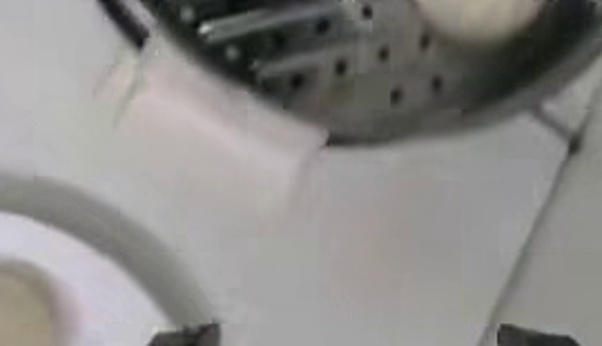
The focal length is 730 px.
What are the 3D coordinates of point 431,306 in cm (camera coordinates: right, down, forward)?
(9.8, 10.0, 54.6)

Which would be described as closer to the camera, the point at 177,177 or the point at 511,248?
the point at 177,177

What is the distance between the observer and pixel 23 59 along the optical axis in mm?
474

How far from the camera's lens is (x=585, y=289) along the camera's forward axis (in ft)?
1.89

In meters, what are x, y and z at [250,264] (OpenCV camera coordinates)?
(-0.035, 0.064, 0.511)

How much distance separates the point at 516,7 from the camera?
356 millimetres

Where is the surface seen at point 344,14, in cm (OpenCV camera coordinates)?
(2.3, -8.1, 37.5)

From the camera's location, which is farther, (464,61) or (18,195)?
(18,195)

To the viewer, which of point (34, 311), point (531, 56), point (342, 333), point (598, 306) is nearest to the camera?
point (531, 56)

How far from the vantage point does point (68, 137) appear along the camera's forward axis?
48.1cm

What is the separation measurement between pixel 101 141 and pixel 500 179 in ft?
0.97

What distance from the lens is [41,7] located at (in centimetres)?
47.7

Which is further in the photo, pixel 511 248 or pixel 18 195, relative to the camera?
pixel 511 248

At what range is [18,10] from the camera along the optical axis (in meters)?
0.47

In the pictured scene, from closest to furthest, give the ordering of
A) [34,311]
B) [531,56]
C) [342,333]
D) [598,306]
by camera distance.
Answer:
[531,56], [34,311], [342,333], [598,306]

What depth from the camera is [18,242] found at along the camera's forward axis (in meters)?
0.46

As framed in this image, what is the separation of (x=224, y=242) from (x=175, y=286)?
0.04 m

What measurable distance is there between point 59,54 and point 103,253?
132 millimetres

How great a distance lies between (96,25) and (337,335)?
0.27 m

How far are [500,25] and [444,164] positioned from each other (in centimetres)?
19.9

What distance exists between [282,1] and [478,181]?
25.5cm

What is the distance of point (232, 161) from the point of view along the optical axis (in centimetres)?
30.9

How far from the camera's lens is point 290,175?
311mm
